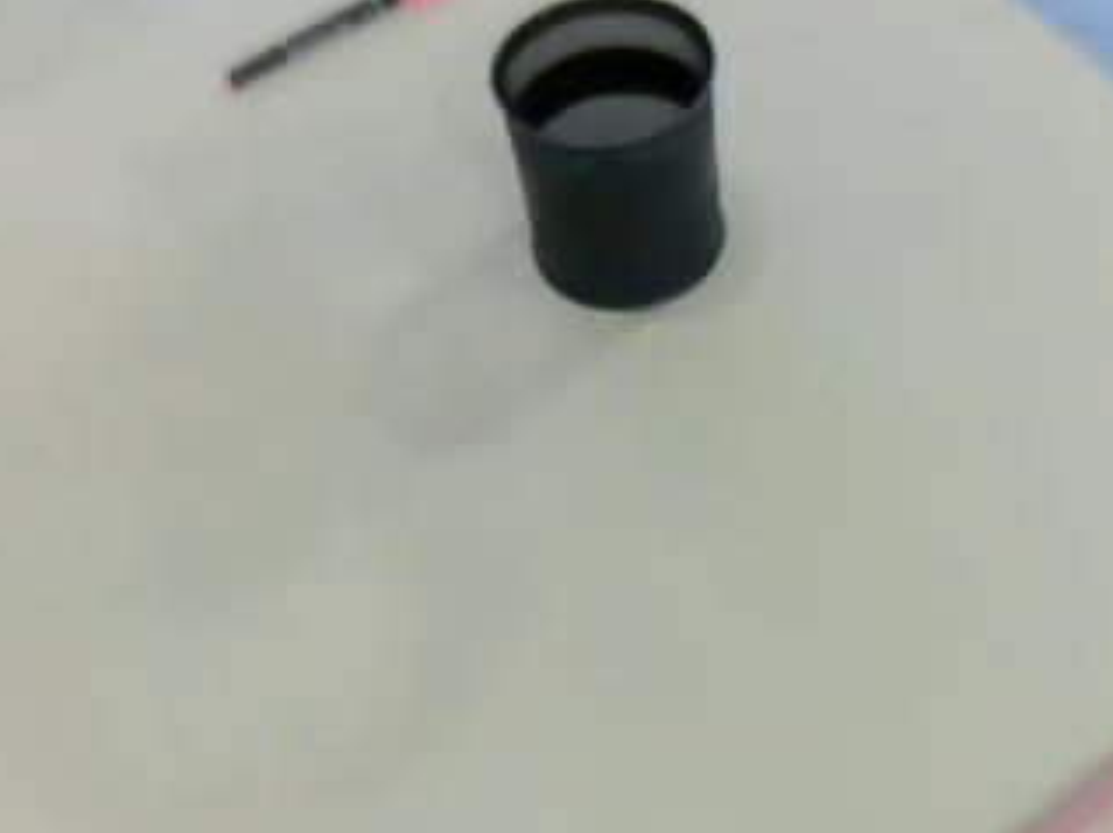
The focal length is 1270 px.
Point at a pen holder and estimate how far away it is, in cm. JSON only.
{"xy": [600, 75], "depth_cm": 46.9}
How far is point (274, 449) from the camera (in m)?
0.496
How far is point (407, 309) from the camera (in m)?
0.519
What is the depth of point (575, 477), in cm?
48.0
